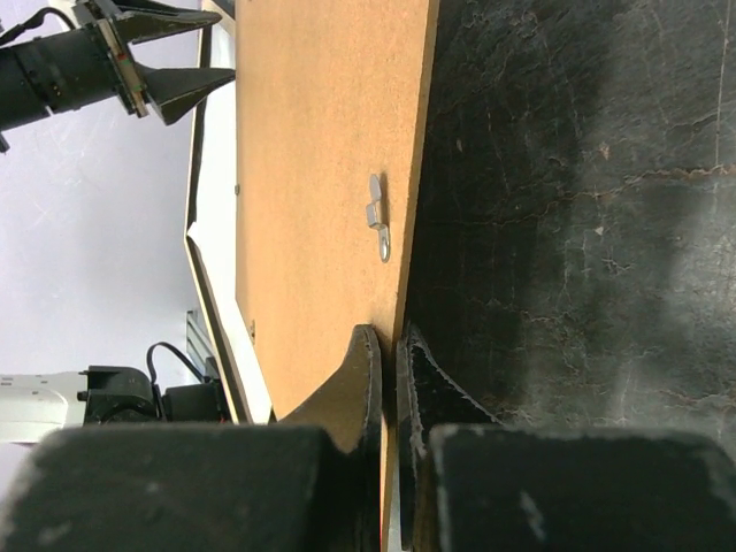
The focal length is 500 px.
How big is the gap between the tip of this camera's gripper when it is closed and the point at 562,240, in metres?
0.066

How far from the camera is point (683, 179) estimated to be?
0.416ft

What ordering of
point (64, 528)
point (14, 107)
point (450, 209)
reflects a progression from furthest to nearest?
1. point (14, 107)
2. point (450, 209)
3. point (64, 528)

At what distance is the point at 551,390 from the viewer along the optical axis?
16.8cm

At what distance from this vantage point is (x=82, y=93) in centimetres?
42.2

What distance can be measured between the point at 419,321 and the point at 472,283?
0.044m

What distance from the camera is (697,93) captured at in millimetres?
123

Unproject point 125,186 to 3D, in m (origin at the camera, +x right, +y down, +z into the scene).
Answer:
(-0.373, -0.138, 0.790)

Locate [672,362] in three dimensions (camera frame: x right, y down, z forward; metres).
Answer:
(0.083, 0.024, 0.131)

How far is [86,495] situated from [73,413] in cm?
54.9

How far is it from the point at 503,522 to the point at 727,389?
0.121 meters

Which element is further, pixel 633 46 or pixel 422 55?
pixel 633 46

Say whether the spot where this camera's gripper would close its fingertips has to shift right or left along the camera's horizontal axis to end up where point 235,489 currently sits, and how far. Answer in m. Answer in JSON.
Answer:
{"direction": "left", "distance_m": 0.016}

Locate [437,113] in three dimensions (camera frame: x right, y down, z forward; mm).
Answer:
(32, -74, 223)

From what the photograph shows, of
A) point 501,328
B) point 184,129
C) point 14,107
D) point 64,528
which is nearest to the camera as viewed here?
point 64,528

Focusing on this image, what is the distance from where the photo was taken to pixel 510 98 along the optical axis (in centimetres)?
18.2

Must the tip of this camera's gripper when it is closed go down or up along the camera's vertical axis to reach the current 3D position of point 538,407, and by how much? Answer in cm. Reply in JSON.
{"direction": "down", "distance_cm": 3.0}

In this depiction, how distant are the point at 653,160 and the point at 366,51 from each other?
3.43 inches

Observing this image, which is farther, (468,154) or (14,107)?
(14,107)

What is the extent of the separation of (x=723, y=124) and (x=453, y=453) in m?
0.129

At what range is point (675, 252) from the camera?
0.424 ft

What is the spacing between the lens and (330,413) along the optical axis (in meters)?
0.081

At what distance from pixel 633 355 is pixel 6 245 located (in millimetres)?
843

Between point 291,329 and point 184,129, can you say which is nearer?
point 291,329

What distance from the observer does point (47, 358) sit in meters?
0.783

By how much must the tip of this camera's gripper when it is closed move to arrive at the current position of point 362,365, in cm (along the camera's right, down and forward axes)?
(-0.8, 0.2, -4.3)

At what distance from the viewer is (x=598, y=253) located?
15.0 cm
